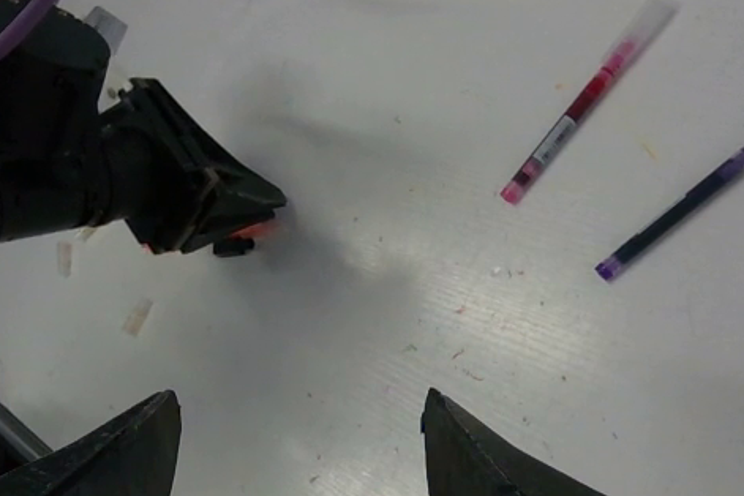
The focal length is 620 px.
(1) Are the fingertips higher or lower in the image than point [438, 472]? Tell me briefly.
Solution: In the image, the fingertips appear higher than point [438, 472].
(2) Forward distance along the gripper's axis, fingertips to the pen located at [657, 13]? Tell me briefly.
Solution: Still 29.2 centimetres.
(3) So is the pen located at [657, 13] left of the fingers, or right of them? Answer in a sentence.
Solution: I'd say right.
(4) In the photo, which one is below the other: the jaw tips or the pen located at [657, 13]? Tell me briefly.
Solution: In the photo, the jaw tips are below the pen located at [657, 13].
